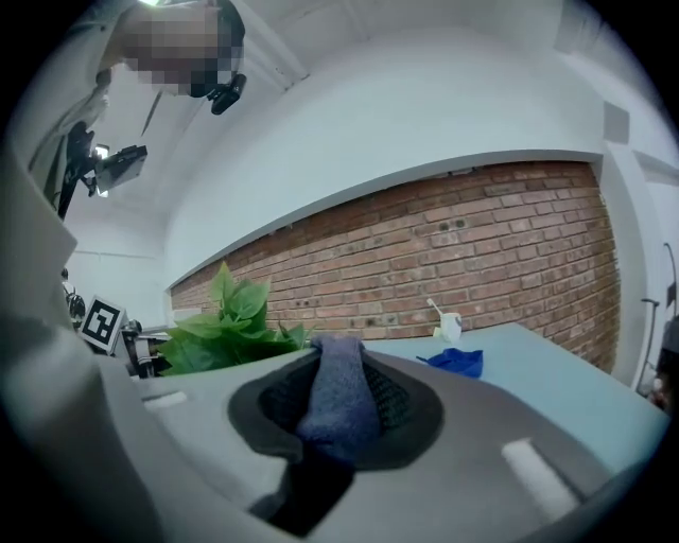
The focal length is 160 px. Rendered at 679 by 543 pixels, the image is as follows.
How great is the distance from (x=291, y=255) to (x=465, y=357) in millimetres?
907

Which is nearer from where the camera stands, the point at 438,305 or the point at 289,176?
the point at 438,305

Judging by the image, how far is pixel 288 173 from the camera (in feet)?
2.548

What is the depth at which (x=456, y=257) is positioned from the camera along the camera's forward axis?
56.0cm

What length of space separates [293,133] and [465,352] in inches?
52.92

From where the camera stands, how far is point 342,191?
2.120 feet

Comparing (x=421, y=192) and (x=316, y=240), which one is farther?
(x=316, y=240)

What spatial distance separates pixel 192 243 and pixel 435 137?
211.8 centimetres

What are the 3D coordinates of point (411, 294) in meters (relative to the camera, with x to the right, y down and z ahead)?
(0.295, 0.104, 0.631)

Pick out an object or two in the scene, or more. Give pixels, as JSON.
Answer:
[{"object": "grey-blue cloth", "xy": [337, 399]}]

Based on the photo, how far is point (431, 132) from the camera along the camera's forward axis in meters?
0.477

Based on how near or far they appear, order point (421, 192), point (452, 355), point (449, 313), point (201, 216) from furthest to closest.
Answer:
point (201, 216)
point (421, 192)
point (449, 313)
point (452, 355)

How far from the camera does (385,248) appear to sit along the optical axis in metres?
0.687

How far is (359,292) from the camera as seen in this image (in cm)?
72.8

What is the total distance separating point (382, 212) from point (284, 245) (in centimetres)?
59.1

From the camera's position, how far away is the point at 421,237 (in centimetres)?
62.3

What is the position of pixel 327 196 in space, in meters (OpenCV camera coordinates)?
(-0.058, -0.324, 0.671)

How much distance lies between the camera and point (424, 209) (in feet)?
2.032
